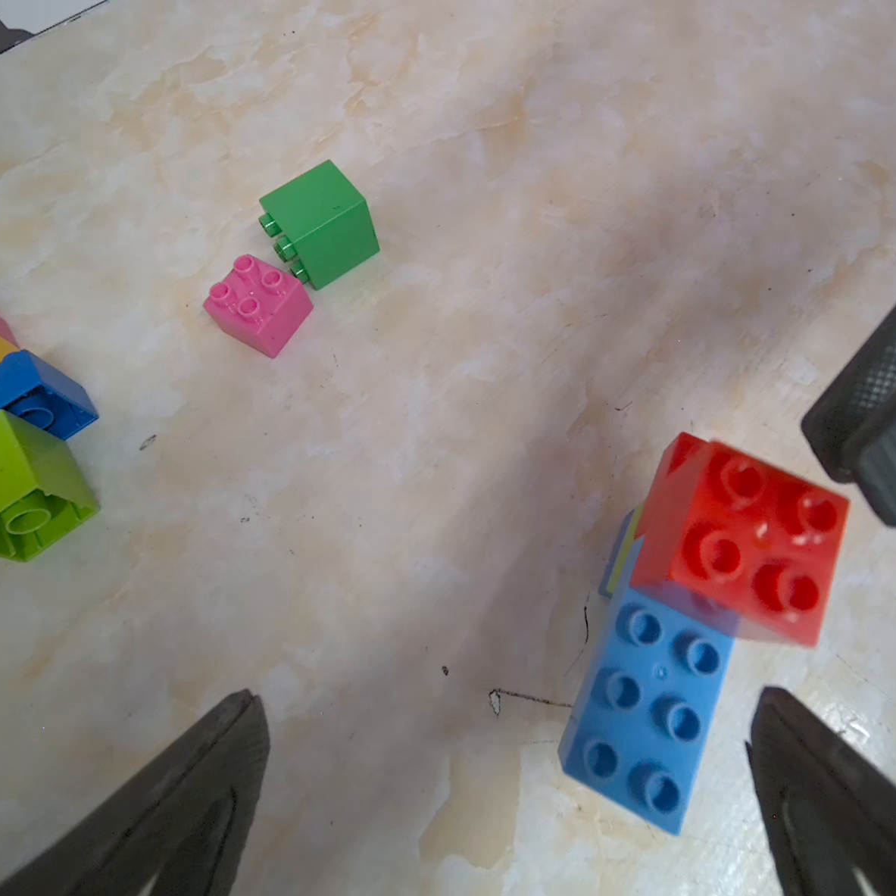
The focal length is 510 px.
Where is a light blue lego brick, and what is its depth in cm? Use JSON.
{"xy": [632, 746], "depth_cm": 12.8}
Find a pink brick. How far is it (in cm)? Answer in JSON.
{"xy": [258, 304], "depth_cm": 22.1}
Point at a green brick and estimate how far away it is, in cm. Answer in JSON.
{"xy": [10, 497], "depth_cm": 18.0}
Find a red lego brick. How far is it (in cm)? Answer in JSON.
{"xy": [743, 528], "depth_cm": 11.5}
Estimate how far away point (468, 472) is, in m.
0.22
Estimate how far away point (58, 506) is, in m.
0.20
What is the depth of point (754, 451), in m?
0.22
